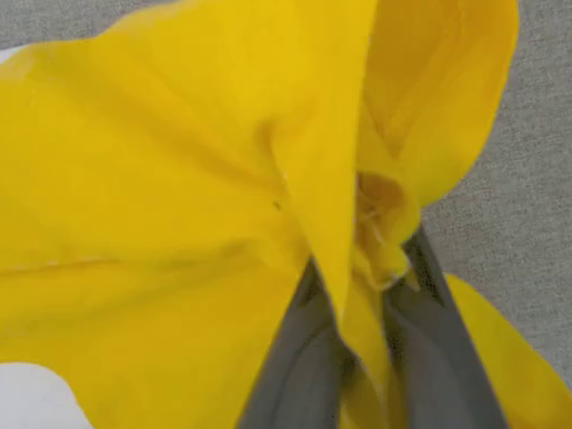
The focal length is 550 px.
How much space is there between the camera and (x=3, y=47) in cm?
21.4

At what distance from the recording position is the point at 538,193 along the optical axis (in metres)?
0.17

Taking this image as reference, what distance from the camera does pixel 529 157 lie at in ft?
0.54

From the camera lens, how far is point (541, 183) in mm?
164

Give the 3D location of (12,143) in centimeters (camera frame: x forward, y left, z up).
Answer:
(17.3, 7.9, 2.1)

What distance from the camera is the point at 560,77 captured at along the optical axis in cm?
16.1

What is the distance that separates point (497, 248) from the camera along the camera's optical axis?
0.554ft

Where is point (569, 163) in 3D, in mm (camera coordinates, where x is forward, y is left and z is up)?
(162, -89, 15)

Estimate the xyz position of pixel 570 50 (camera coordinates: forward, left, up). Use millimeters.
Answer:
(160, -90, 52)

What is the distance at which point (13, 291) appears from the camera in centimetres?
18.6

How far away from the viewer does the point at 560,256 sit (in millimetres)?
165

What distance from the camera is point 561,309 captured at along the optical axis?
0.17 m
